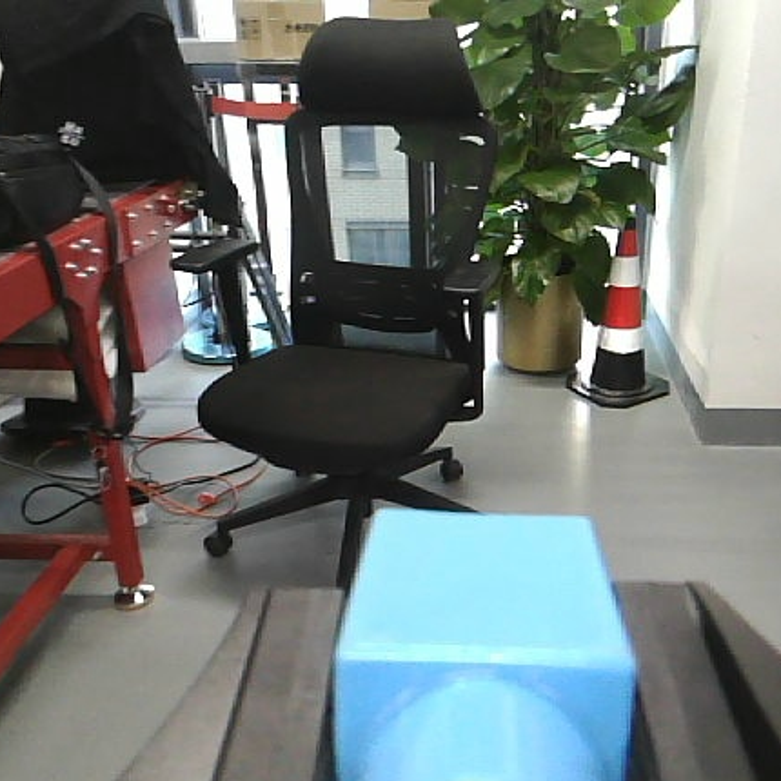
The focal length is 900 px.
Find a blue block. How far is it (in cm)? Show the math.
Position in the image: (484, 682)
Endpoints: (335, 691), (632, 691)
Apparent span = 632 − 335 = 297 px
Real span ≈ 2.8 cm
Depth = focal length × real span ÷ apparent span = 900 × 2.8 ÷ 297 = 8.5 cm
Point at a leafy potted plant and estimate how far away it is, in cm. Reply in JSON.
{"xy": [576, 104], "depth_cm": 241.3}
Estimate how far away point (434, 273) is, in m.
1.915
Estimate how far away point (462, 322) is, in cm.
193.8
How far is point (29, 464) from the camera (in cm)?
227.9
